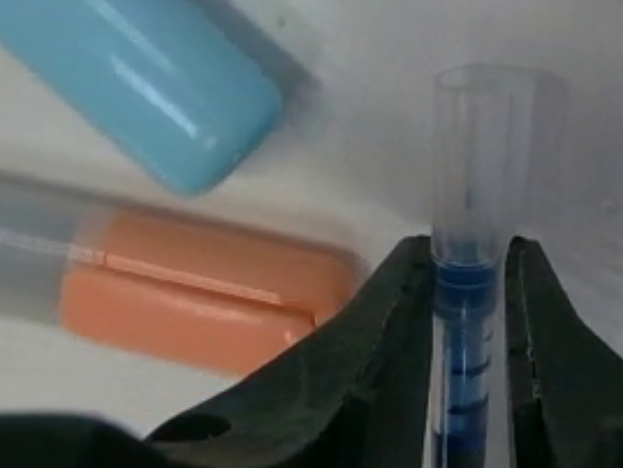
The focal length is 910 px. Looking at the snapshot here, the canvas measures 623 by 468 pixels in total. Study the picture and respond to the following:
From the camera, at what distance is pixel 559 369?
0.293ft

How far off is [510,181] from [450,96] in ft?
0.061

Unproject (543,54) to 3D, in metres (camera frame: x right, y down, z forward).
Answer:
(0.036, -0.028, 0.137)

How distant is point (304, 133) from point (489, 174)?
0.103 feet

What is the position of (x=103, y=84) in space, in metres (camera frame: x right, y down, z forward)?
(-0.029, -0.022, 0.137)

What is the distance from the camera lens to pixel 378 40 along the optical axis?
14.1cm

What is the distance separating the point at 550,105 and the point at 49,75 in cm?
7.5

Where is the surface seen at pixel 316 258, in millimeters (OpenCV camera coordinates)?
(1, 4, 158)

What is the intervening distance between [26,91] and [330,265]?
0.056 metres

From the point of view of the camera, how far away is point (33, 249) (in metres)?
0.160

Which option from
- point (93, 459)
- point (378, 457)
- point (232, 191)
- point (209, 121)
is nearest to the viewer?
point (93, 459)

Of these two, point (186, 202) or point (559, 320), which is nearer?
point (559, 320)

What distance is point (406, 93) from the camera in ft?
0.476

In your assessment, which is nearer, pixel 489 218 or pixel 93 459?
pixel 93 459

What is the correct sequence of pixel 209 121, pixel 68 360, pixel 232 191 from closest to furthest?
pixel 209 121 → pixel 232 191 → pixel 68 360

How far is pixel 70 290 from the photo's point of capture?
0.520 ft

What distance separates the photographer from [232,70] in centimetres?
13.5

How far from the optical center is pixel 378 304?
0.113 metres

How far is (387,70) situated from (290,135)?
0.066 feet

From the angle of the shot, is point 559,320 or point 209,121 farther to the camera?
point 209,121

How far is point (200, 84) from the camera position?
0.444 ft

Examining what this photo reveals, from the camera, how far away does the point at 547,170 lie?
0.484ft
